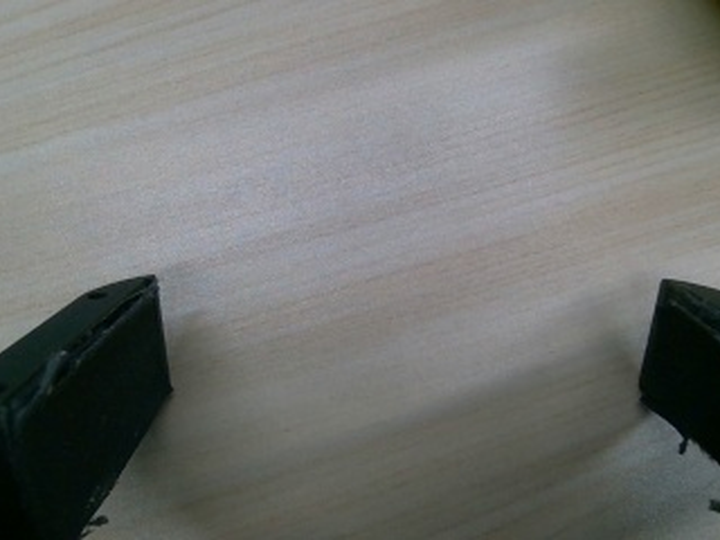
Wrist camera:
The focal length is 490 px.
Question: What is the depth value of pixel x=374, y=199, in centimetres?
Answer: The depth is 10.6 cm.

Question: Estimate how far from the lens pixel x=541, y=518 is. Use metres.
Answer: Its depth is about 0.091 m.

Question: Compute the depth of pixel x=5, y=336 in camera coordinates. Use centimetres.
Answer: 10.0 cm.

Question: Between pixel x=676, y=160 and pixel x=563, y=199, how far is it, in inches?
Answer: The distance is about 1.1 in.

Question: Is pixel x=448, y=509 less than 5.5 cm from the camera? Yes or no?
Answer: No

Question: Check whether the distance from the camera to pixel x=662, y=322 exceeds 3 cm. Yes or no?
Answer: Yes

